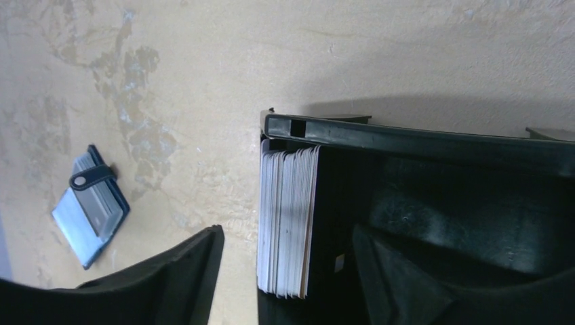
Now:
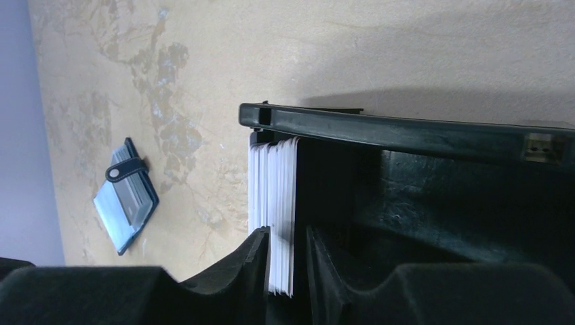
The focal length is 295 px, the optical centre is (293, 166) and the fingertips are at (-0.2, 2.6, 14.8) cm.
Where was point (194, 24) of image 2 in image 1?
[164, 27]
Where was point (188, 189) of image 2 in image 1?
[162, 195]
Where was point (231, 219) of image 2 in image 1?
[211, 222]
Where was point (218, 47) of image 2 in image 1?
[191, 51]
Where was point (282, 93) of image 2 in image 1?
[260, 96]
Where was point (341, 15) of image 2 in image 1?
[316, 23]
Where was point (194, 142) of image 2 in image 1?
[168, 147]
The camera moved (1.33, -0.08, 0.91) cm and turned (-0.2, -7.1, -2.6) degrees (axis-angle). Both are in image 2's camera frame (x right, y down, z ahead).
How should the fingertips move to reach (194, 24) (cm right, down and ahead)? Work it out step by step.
Match in image 1: (164, 27)
Lens distortion: small
Without the rotation = (164, 27) rotated by (0.2, 7.1, 2.6) degrees = (211, 27)
Disparity in x = 211 − 194 = 17 px
Pixels from centre = 211 − 293 = -82 px
Depth = (focal length × move right − pixels from centre × move ahead) ÷ disparity = (295 × 1.33 − (-82) × 0.91) ÷ 17 = (392.35 − (-74.62)) ÷ 17 = 466.97 ÷ 17 = 27.5 cm
Right of the camera ≈ -9.3 cm
Down from the camera ≈ -13.5 cm
Offset = (right, down, depth) − fingertips = (-9.3, -13.5, 27.5) − (-0.2, 2.6, 14.8) = (-9.1, -16.1, 12.7) cm
Would the fingertips close on that exact spot? no
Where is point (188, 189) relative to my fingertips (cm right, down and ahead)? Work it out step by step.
Match in image 1: (162, 195)
Lens distortion: small
Without the rotation = (162, 195) rotated by (0.2, 7.1, 2.6) degrees = (203, 188)
Disparity in x = 203 − 188 = 15 px
Pixels from centre = 203 − 293 = -90 px
Depth = (focal length × move right − pixels from centre × move ahead) ÷ disparity = (295 × 1.33 − (-90) × 0.91) ÷ 15 = (392.35 − (-81.9)) ÷ 15 = 474.25 ÷ 15 = 31.6 cm
Right of the camera = (x − centre x) × depth ÷ focal length = (188 − 293) × 31.6 ÷ 295 = -11.2 cm
Down from the camera = (y − centre y) × depth ÷ focal length = (189 − 166) × 31.6 ÷ 295 = 2.5 cm
Offset = (right, down, depth) − fingertips = (-11.2, 2.5, 31.6) − (-0.2, 2.6, 14.8) = (-11.0, -0.1, 16.8) cm
Would the fingertips close on that exact spot? no
